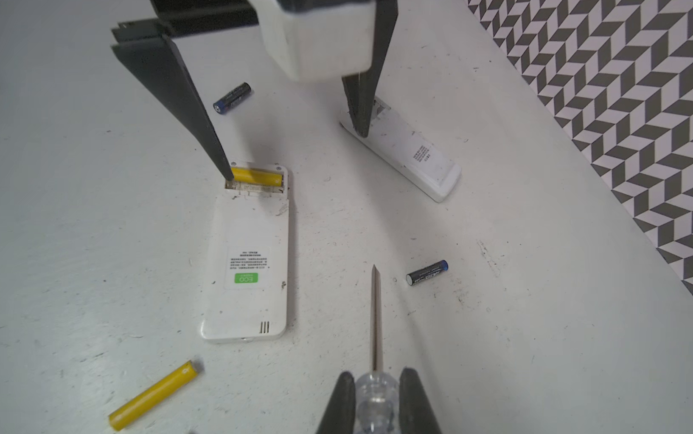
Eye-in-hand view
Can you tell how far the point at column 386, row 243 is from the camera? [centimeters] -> Approx. 26.6 cm.
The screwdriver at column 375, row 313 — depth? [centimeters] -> Approx. 22.3 cm.
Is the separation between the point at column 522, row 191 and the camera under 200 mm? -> No.
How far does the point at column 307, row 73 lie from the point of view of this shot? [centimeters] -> Approx. 9.5 cm.
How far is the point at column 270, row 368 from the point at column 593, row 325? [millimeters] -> Approx. 320 mm.
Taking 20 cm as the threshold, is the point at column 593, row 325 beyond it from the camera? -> Yes.
